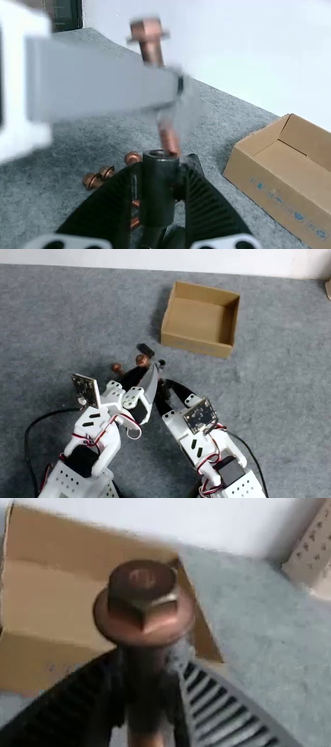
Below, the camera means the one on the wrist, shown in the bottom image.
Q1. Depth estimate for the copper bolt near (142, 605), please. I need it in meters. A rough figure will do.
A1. Approximately 0.10 m.

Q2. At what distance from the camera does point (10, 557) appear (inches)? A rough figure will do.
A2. Its depth is about 16 in.

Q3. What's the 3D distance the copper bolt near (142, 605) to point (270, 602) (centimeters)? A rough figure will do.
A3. Roughly 49 cm in a straight line.

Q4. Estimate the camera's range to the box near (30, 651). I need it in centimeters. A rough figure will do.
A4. Roughly 28 cm.

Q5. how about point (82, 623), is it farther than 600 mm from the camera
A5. No

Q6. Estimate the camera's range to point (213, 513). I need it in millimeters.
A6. It's roughly 585 mm from the lens.

